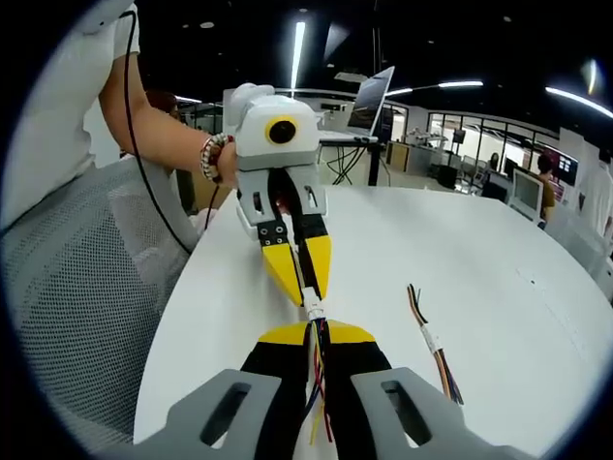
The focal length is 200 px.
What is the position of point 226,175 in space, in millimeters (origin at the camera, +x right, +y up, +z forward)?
(-99, 67, 233)

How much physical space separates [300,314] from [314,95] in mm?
6344

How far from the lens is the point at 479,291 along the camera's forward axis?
20.5 centimetres

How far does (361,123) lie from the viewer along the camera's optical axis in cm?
61.7

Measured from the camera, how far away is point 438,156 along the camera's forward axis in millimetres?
4153

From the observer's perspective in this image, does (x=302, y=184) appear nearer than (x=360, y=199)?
Yes

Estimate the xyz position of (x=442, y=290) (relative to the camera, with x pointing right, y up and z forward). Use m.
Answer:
(0.178, -0.079, 0.219)

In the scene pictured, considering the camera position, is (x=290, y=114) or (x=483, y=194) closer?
(x=290, y=114)

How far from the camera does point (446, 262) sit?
0.270 metres

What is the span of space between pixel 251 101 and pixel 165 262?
0.237m

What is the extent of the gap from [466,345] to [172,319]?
316mm

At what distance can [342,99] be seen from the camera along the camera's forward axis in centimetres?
500.0

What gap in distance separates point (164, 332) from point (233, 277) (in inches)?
4.45

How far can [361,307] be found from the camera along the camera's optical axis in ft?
0.671

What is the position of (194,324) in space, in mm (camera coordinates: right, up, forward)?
(-116, -96, 171)

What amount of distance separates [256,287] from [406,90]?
20.367 feet

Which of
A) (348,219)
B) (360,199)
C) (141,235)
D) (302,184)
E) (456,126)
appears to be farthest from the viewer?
(456,126)

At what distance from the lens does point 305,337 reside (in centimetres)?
9.2

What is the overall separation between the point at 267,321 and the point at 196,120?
6501 mm

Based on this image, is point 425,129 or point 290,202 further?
point 425,129

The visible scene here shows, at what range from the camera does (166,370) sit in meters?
0.118

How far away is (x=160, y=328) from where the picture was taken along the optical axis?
156 mm

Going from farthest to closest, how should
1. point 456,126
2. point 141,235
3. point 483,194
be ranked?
point 456,126 > point 483,194 > point 141,235
